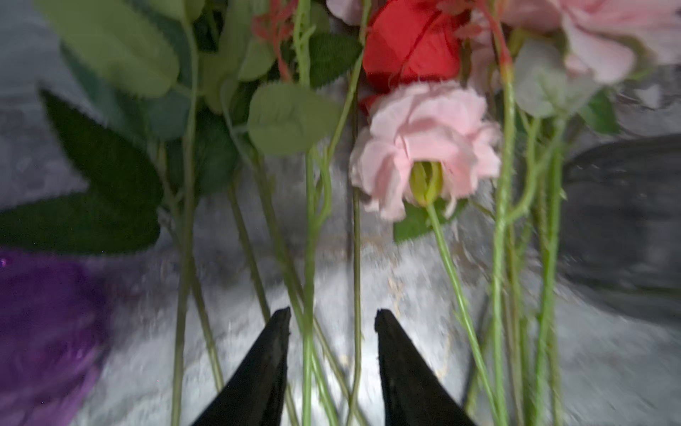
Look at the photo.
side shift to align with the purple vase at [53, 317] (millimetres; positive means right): -125
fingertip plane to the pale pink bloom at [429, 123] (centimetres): 5
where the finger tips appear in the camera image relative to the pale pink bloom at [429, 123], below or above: below
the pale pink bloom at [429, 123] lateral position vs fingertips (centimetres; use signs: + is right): 4
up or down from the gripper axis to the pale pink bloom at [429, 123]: up
